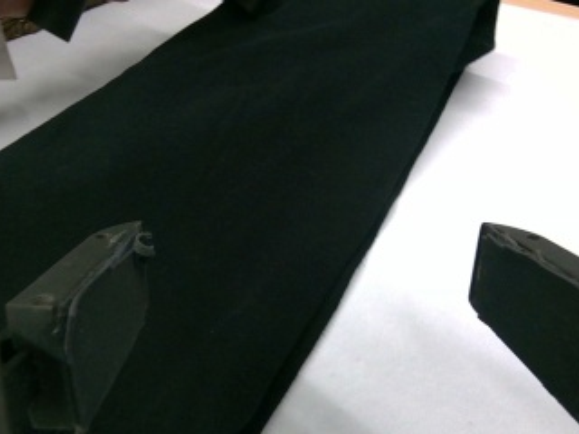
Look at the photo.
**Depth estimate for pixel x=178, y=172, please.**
19.4 cm

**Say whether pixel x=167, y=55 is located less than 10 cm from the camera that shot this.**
no

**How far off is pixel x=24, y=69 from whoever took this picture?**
27.4 cm

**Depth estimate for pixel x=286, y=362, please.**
14.8 cm

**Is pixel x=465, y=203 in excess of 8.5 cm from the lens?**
yes

